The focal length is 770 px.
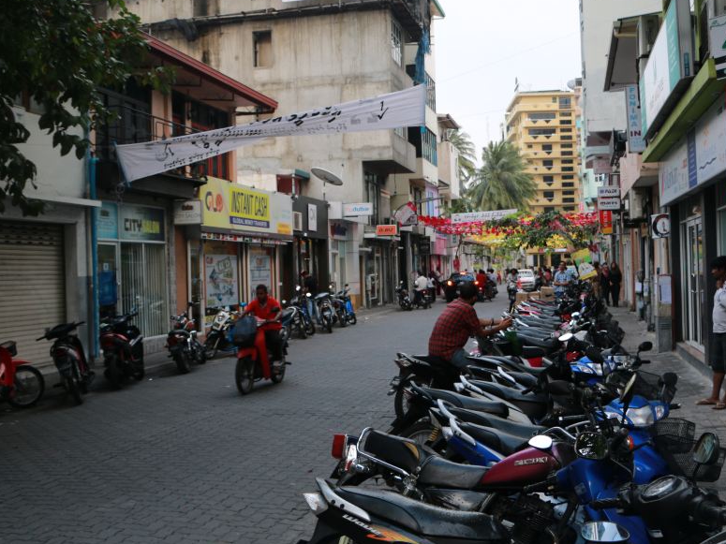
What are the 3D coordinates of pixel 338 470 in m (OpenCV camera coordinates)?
(-0.14, 1.19, 4.60)

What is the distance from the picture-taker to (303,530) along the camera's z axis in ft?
17.4

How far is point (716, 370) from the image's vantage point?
9001mm

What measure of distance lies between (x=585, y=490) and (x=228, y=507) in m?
3.16

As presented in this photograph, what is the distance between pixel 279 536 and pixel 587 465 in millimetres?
2397

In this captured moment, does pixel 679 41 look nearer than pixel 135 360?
Yes

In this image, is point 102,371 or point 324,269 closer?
point 102,371

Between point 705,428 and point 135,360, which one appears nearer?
point 705,428

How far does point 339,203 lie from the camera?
31.5m

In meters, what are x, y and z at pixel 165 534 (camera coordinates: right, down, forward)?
(-1.35, 1.79, 5.30)

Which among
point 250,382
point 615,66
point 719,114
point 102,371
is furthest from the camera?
point 615,66

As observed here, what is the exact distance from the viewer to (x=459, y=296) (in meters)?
8.66

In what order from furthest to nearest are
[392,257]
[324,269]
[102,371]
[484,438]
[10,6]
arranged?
[392,257], [324,269], [102,371], [10,6], [484,438]

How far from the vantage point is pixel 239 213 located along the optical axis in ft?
71.7

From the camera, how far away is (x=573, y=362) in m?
7.29

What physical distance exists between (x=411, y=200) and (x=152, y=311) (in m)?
26.2

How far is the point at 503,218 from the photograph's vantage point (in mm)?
41552

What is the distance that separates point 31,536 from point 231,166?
18.7m

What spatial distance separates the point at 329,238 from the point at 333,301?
7.61 metres

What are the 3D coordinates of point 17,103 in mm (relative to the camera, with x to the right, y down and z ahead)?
(-6188, -3023, 13867)

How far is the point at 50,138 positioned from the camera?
14.2 m

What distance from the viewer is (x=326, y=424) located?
350 inches

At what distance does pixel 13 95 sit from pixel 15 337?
644cm
